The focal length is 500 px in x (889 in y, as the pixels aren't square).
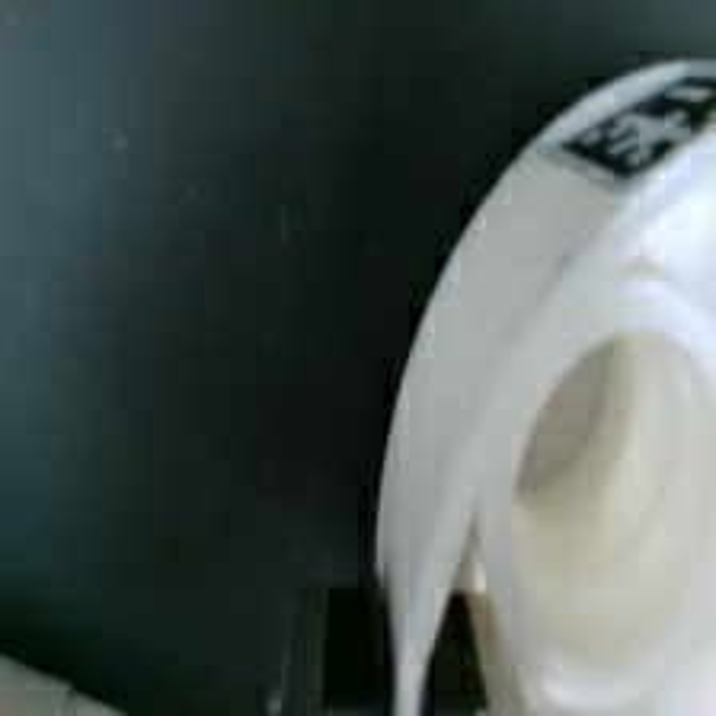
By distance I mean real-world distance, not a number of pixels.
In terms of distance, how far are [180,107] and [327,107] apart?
0.023m

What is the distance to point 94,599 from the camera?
98 millimetres

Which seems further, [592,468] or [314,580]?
[314,580]

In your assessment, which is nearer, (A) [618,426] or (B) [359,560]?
(A) [618,426]

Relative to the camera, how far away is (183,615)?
0.099 metres

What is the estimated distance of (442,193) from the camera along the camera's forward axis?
84 millimetres

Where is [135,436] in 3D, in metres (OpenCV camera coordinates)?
(-0.041, 0.009, 0.091)

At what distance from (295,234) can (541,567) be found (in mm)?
49

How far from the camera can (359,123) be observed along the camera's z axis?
0.081 metres

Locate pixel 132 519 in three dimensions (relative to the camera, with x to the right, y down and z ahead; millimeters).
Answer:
(-43, 18, 95)

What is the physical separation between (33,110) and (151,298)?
0.024 metres

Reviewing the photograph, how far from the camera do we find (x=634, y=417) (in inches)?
2.93

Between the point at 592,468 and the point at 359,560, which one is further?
the point at 359,560

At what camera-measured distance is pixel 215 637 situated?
10.0 centimetres

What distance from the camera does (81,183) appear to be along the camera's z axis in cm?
8.3

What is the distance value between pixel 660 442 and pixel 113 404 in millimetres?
89

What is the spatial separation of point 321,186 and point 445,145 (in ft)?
0.068

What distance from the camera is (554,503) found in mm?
78

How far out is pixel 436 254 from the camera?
8.6 cm

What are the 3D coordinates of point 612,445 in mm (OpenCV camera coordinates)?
(37, 8, 76)
